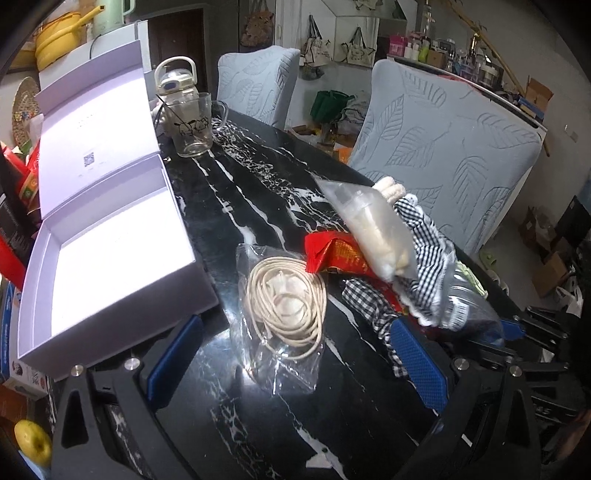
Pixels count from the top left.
What is the direct line distance between point (273, 425) and point (359, 284), in centimetres? No need to be exact.

12 centimetres

Can you tell if point (203, 183) is closer to the camera than point (293, 126)? Write 1 for yes and 0 for no.

1

Q: distance between point (293, 126) and point (203, 183), in centimetres? No need to be exact.

196 centimetres

What's the 3D distance point (277, 404) to point (228, 195), in centimetres? No need to be exact.

24 centimetres

Camera distance of point (228, 195), in centimetres? No need to be exact.

28 centimetres

Along the viewing direction, how far away is point (386, 232), in centimetres? No need to be exact.

12 centimetres

farther from camera: point (273, 425) or point (359, 284)?

point (359, 284)

